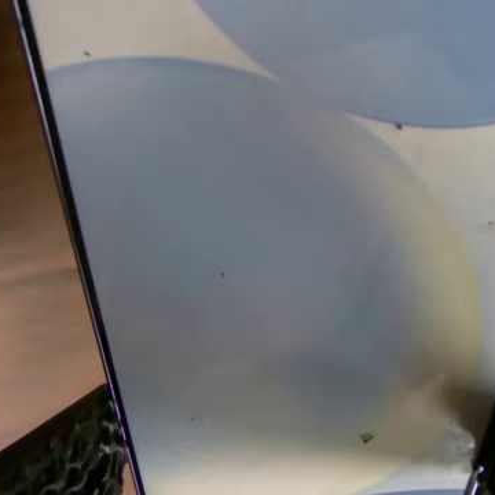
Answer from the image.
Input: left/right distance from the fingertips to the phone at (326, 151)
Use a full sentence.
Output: The TCP must translate sideways to align with the phone at (326, 151), by 0.1 inches to the right.
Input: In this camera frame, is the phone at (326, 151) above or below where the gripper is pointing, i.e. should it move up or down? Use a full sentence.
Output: To be aimed dead at the phone at (326, 151), I should move in my camera view up.
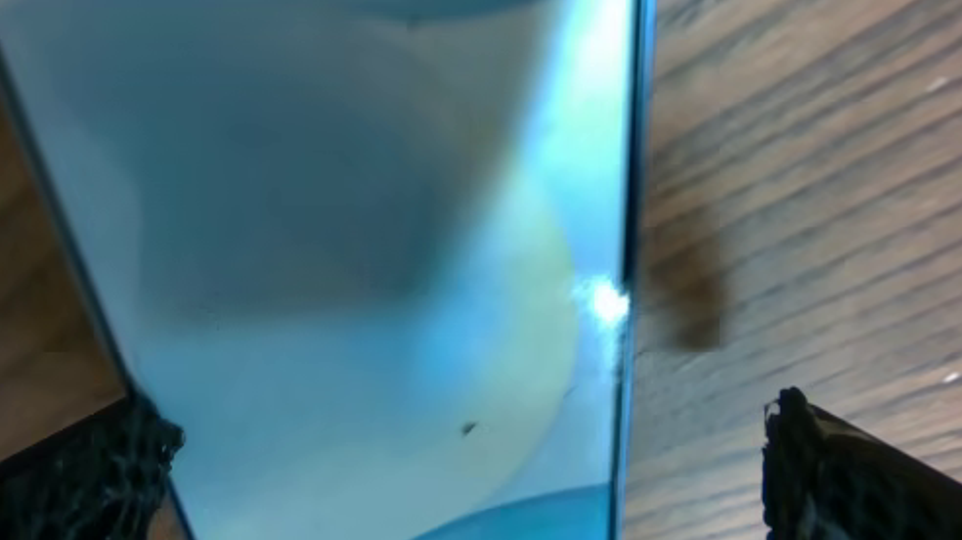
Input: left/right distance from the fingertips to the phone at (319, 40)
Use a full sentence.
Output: The TCP must translate sideways to align with the phone at (319, 40), by 0.6 inches to the left.
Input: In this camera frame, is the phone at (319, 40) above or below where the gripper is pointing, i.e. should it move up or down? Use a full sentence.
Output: To be aimed dead at the phone at (319, 40), I should move in my camera view up.
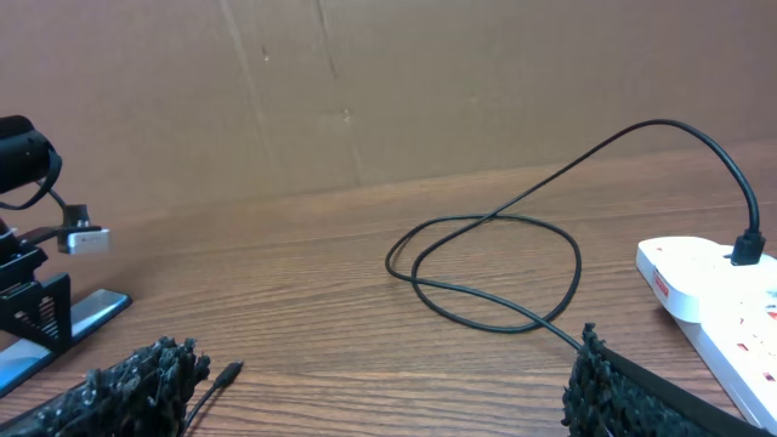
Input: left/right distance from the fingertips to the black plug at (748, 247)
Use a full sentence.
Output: The TCP must translate sideways to align with the black plug at (748, 247), by 9.7 inches to the right.
